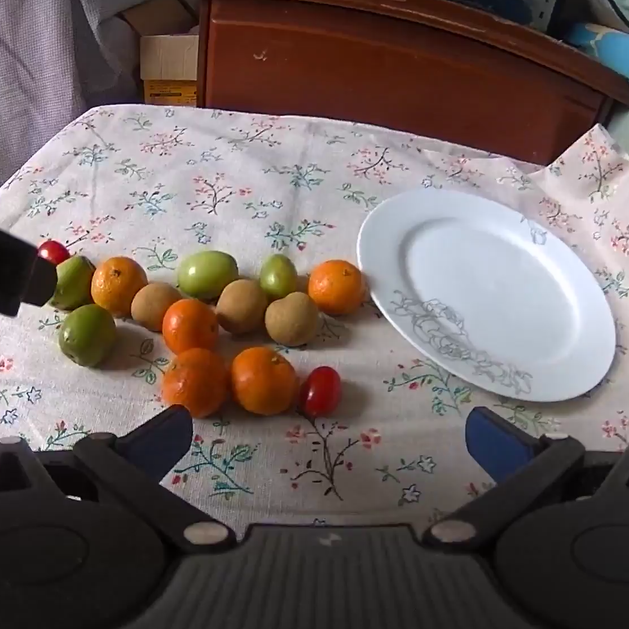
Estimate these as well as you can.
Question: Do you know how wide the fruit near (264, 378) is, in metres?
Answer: 0.027 m

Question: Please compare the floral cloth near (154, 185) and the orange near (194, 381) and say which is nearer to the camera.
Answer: the orange

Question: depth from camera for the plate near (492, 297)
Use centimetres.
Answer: 26.6 cm

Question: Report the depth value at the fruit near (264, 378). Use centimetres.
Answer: 16.9 cm

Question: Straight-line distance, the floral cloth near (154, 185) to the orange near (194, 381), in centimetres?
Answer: 20.5 cm

